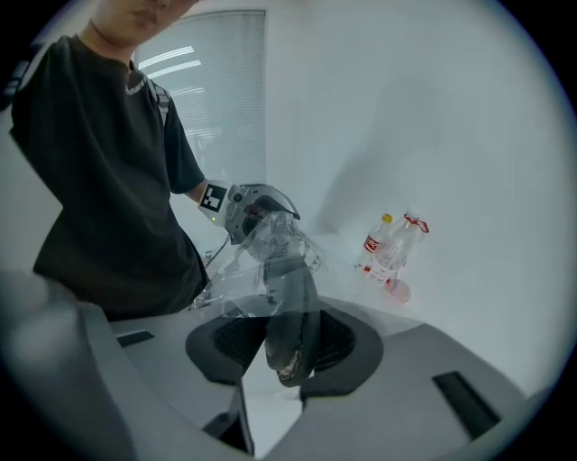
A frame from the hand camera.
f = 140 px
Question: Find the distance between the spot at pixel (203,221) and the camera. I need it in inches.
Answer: 48.8 inches

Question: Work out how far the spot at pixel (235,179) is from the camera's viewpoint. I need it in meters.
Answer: 1.206 meters

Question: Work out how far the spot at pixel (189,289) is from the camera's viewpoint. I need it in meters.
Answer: 0.207 meters

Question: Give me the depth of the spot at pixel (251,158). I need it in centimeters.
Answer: 113.5 centimeters

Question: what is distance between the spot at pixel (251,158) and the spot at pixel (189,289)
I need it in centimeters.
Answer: 119.9 centimeters

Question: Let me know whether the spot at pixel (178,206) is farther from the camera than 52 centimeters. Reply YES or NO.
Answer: YES

